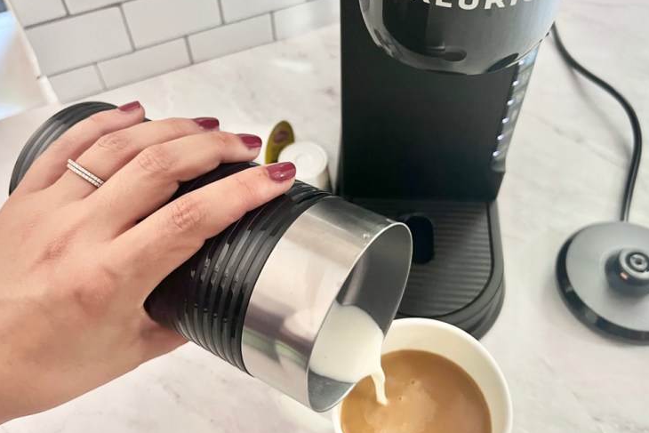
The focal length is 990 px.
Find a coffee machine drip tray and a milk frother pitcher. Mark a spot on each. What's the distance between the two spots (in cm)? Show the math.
Coffee machine drip tray: at (450, 260), depth ≈ 58.1 cm
Milk frother pitcher: at (270, 276), depth ≈ 44.3 cm
Difference in the image plane ≈ 9.7 cm
Depth difference = 58.1 − 44.3 = 13.8 cm
Straight-line distance = √(difference in the image plane² + depth difference²) = √(9.7² + 13.8²) = 16.9 cm
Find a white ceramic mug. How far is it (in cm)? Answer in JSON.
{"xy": [485, 382], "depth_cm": 52.1}
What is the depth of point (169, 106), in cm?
71.1
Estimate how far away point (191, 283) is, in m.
0.463
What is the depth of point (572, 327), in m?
0.587
